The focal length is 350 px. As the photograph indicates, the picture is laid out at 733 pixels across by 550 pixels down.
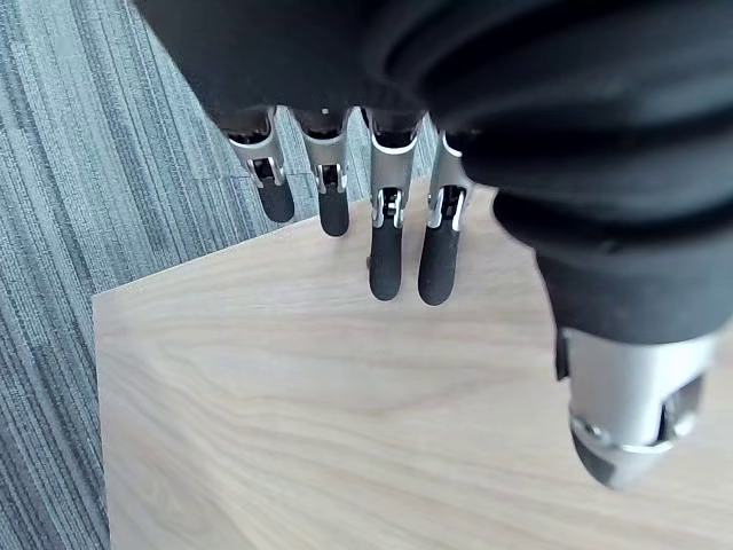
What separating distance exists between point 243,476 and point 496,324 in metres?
0.215

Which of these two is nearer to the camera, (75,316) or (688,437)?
(688,437)

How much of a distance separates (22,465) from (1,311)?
0.223 m

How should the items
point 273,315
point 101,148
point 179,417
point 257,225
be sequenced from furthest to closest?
point 257,225, point 101,148, point 179,417, point 273,315

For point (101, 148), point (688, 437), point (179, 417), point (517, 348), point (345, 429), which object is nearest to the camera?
point (688, 437)

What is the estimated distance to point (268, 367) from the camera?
0.685 ft

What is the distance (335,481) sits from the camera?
17.5cm

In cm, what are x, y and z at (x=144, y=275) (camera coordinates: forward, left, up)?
(63.0, 41.9, 1.6)

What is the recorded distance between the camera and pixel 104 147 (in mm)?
600

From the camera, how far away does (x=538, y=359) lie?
0.344 ft

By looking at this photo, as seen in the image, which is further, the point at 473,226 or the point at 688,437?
the point at 473,226

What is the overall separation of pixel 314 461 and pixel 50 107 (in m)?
0.714

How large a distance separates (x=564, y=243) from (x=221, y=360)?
25.3 centimetres

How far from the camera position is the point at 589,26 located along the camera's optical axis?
0.036m

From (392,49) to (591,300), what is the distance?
45 millimetres

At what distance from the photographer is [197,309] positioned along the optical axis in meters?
0.268

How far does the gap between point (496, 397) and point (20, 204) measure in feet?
2.334

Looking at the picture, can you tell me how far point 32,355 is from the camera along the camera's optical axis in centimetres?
50.7

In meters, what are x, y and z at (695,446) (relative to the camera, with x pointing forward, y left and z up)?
(0.080, -0.074, -0.038)

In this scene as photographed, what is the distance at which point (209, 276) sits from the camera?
251 millimetres

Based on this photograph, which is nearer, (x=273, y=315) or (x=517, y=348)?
(x=517, y=348)

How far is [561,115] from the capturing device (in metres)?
0.042

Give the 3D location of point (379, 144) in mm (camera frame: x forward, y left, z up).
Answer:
(114, -1, 46)
